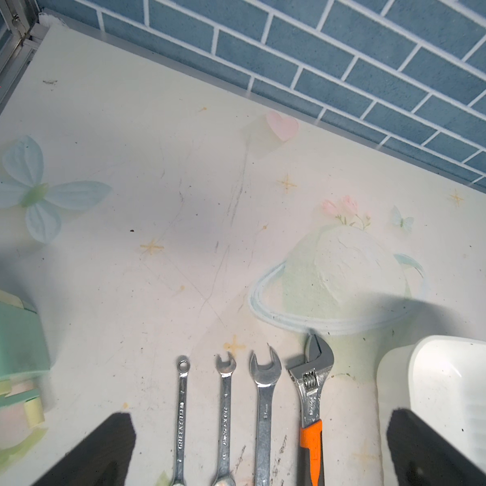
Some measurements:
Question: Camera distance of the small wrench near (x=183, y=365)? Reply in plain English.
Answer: Maybe 27.5 cm.

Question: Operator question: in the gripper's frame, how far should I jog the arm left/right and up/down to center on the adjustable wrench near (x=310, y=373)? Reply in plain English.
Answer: The alignment correction needed for the adjustable wrench near (x=310, y=373) in the gripper's frame is 5.5 cm right and 15.3 cm down.

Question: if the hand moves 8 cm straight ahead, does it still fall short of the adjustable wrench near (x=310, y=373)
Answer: yep

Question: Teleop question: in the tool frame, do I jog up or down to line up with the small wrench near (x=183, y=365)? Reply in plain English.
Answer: In the tool frame, pointing straight at the small wrench near (x=183, y=365) requires the gripper to move down.

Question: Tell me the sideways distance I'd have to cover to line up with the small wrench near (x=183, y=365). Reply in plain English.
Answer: Roughly 7.7 cm left for the small wrench near (x=183, y=365).

